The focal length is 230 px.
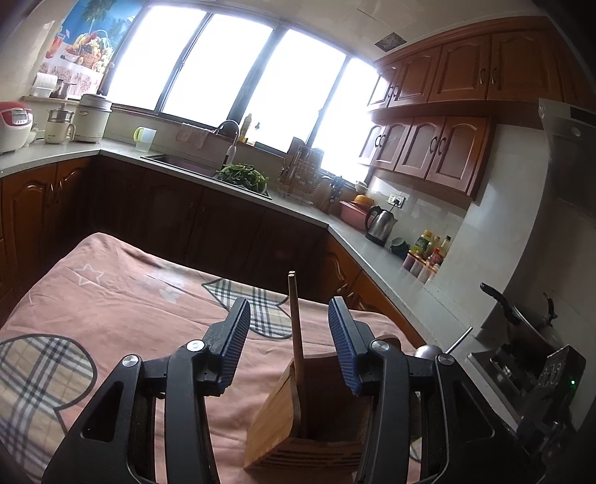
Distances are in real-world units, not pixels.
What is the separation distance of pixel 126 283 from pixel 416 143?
1467 mm

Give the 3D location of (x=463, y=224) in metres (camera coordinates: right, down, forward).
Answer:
(0.761, -0.084, 0.774)

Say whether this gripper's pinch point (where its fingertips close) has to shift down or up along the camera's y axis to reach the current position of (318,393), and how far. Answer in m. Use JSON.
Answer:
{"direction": "down", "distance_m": 0.090}

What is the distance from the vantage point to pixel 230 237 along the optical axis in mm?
1233

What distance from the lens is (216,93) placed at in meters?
1.53

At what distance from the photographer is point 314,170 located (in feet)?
5.08

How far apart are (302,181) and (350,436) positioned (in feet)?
5.05

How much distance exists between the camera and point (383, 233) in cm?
138.7

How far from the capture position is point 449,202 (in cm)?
108.2

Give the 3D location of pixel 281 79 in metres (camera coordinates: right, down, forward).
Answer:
(-0.045, -1.385, 1.569)

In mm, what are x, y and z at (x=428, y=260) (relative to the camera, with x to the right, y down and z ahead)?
(738, 84, 1038)

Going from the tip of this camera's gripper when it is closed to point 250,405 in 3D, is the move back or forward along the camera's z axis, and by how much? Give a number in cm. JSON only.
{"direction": "forward", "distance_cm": 10.1}

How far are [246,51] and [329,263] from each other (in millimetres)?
1833

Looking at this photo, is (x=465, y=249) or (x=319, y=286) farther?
(x=319, y=286)

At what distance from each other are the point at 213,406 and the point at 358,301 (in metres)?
0.74

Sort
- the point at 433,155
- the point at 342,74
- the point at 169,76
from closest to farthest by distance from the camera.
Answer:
the point at 433,155 < the point at 169,76 < the point at 342,74

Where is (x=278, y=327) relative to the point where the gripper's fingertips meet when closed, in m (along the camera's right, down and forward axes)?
(-0.015, 0.119, 0.275)

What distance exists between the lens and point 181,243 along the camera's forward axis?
1.19 meters

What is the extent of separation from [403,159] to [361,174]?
79.3 cm

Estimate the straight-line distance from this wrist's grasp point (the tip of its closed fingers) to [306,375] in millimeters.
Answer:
78

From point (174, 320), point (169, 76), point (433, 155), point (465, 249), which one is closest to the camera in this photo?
point (174, 320)

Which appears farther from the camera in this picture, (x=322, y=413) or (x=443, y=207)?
(x=443, y=207)

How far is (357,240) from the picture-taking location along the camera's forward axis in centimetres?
120.3

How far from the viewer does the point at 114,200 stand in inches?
39.85

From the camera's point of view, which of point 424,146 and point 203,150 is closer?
point 424,146

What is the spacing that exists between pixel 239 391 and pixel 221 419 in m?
0.05

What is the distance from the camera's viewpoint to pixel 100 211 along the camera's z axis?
1.01m
